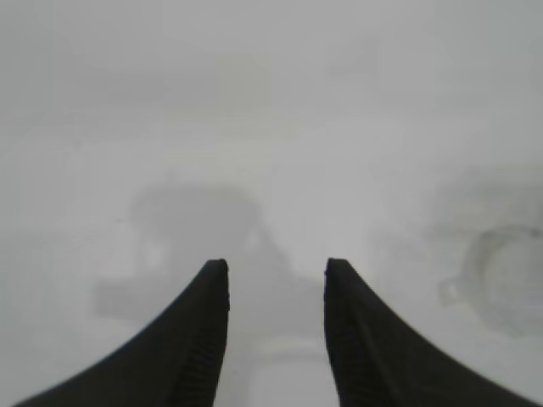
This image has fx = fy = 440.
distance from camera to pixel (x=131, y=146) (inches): 12.5
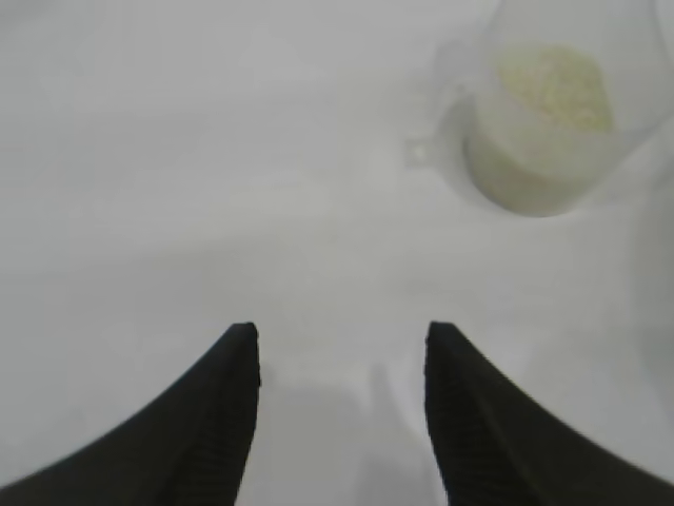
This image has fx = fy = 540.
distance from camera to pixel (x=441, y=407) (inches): 4.3
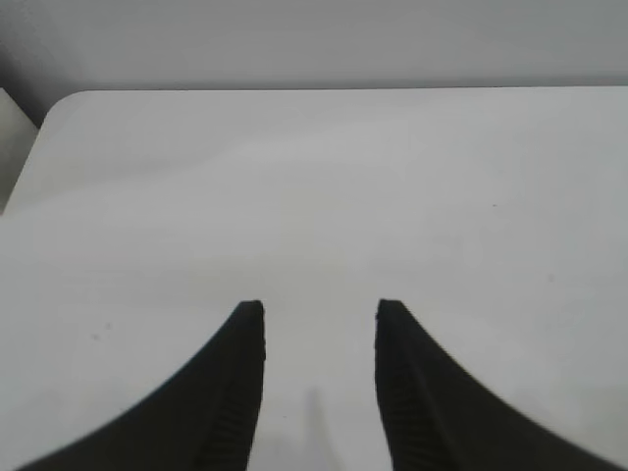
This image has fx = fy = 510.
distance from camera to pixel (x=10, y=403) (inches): 12.2
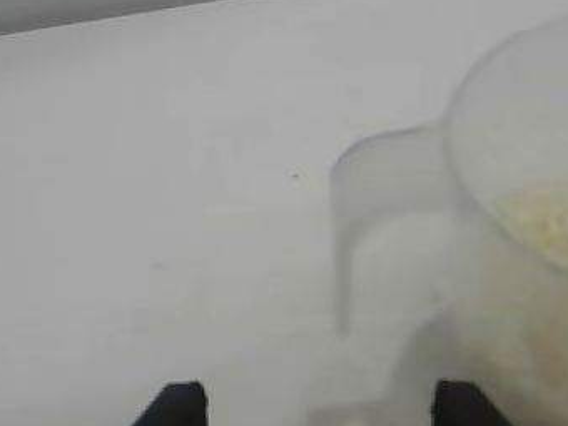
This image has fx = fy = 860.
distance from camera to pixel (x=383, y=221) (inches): 8.6
